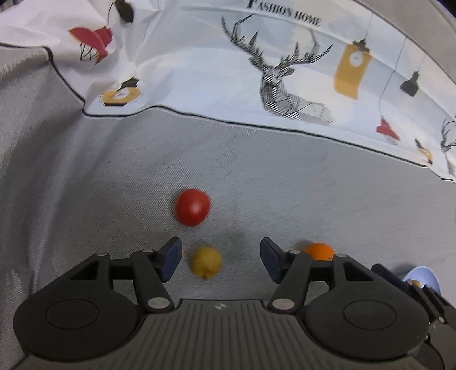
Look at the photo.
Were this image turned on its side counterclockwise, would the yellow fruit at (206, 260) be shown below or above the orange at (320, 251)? below
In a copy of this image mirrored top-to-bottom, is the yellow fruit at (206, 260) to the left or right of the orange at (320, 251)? left
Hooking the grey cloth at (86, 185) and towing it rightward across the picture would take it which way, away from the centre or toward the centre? toward the centre
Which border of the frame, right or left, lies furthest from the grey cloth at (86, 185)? right
